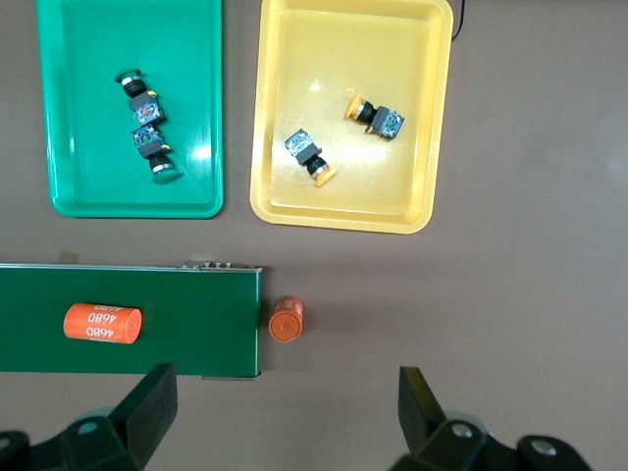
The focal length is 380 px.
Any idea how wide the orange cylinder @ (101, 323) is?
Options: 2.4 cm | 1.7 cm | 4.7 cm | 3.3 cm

4.7 cm

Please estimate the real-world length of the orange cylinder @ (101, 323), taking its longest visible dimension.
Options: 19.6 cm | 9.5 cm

9.5 cm

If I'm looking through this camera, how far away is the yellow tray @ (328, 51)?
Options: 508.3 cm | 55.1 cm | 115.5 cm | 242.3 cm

55.1 cm

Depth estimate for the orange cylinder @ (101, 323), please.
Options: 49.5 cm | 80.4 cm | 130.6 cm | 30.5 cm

49.5 cm

